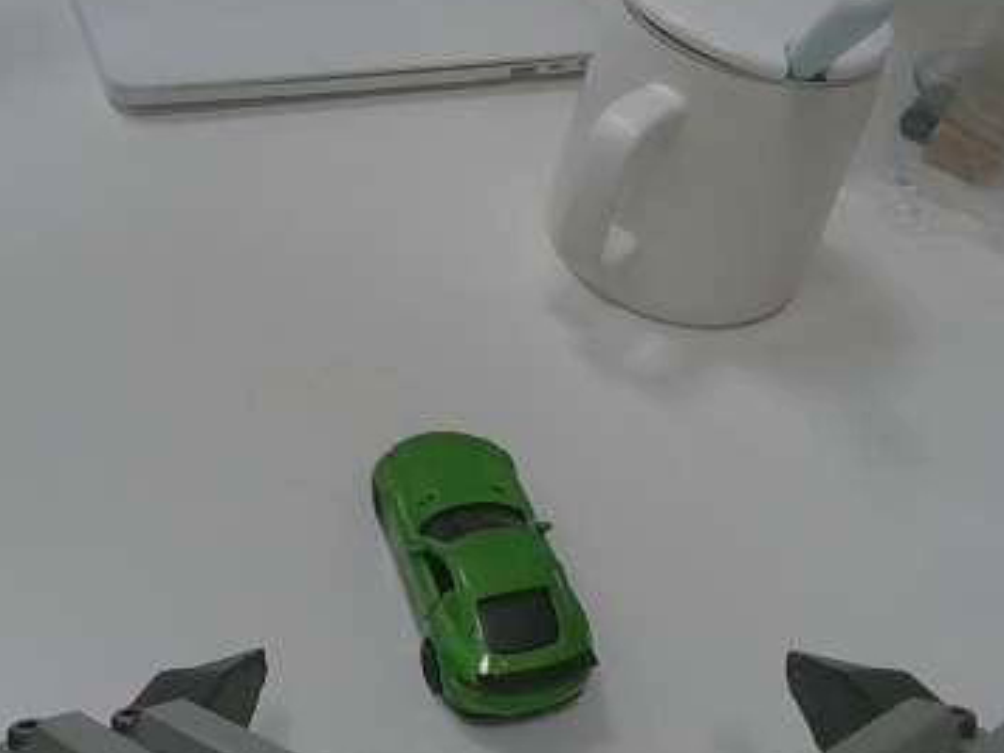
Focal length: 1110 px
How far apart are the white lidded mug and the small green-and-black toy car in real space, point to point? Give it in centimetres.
around 14.7 centimeters
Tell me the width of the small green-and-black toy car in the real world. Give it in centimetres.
around 3.8 centimeters
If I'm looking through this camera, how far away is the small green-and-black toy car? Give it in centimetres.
around 25.6 centimeters
